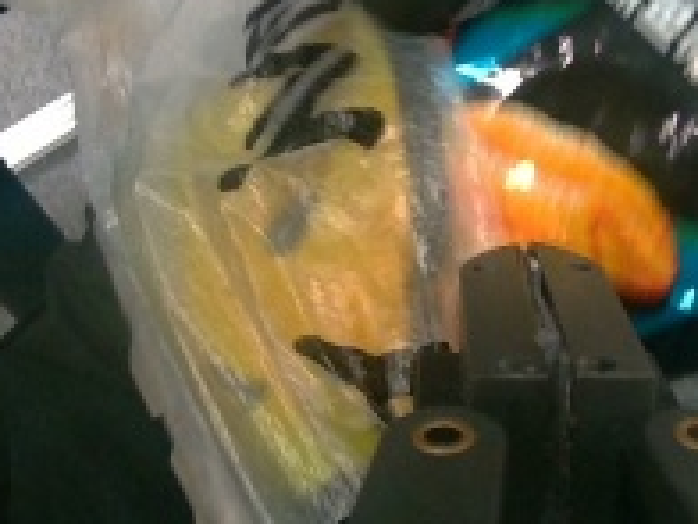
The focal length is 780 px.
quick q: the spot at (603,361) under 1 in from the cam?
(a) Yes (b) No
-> b
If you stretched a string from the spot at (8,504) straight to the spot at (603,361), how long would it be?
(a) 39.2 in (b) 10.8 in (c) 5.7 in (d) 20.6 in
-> b
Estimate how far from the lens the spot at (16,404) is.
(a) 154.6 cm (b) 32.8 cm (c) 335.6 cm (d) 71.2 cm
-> b
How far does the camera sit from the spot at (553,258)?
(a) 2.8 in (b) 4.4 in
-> b
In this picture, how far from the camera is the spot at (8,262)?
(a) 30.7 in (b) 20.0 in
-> b
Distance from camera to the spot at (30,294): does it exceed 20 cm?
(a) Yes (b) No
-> a
